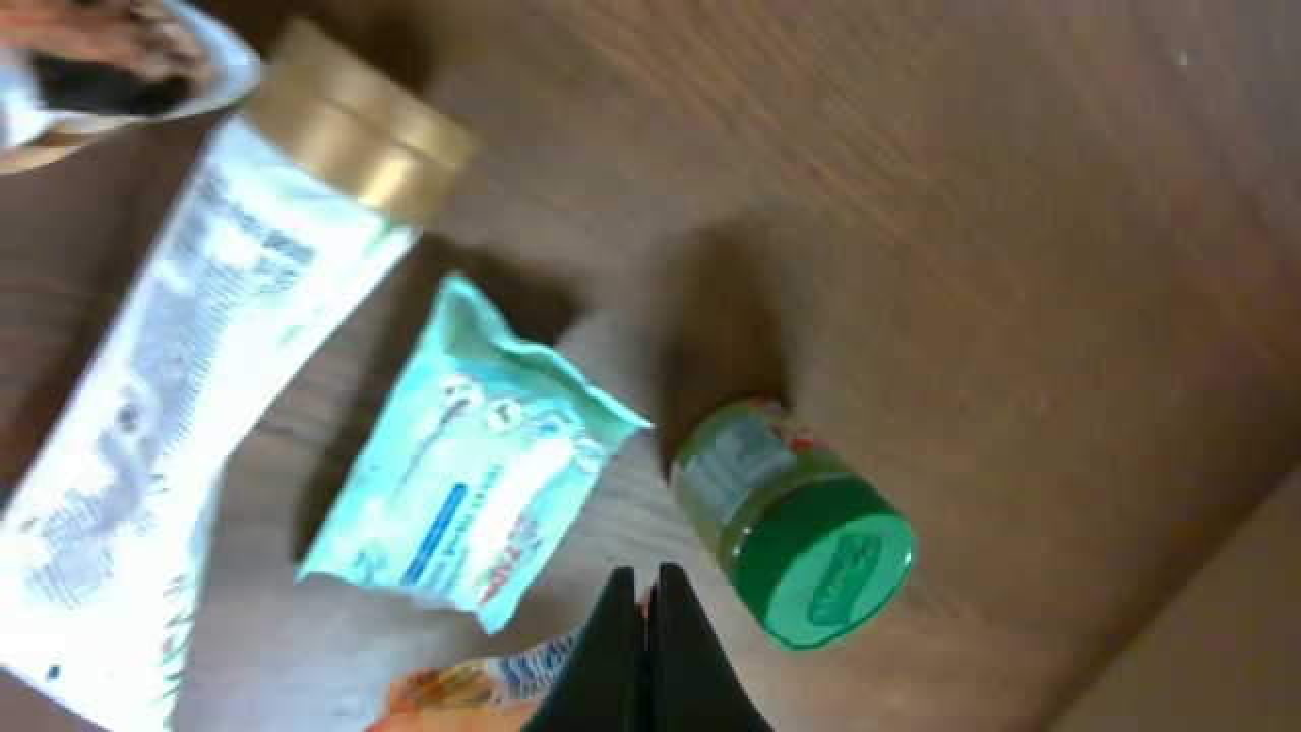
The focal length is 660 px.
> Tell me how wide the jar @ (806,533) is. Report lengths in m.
around 0.062m
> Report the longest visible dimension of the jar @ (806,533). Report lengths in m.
around 0.101m
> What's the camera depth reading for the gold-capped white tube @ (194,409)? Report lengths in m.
around 0.153m
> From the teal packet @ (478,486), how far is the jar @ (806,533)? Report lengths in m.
around 0.111m
